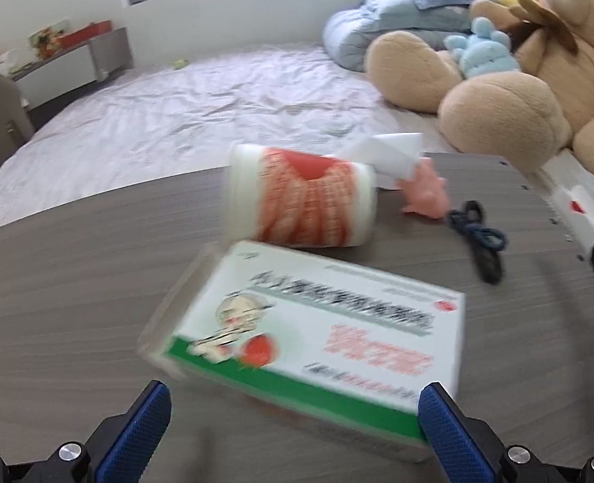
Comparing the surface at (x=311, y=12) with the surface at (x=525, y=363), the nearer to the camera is the surface at (x=525, y=363).
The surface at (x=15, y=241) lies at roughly 0.264 metres from the camera.
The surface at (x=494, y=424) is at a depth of 0.122 metres.
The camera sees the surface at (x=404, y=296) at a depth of 0.147 metres.
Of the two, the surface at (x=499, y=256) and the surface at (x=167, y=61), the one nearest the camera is the surface at (x=499, y=256).
